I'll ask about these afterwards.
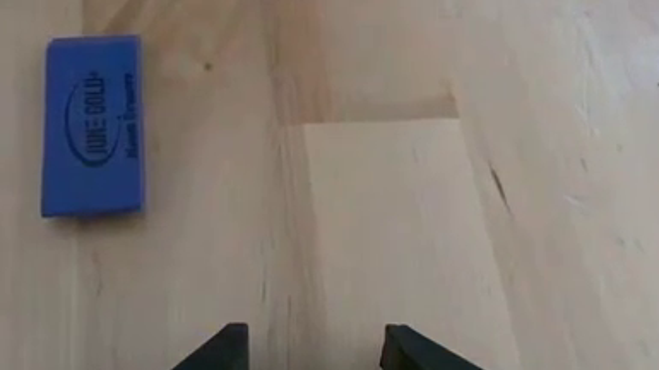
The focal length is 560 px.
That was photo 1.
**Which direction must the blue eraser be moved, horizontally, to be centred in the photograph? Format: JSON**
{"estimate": "right"}

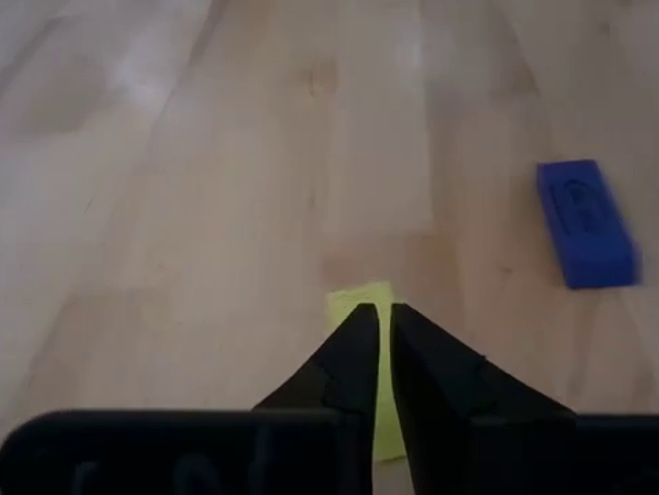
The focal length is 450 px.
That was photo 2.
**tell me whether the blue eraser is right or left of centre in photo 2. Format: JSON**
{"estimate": "right"}

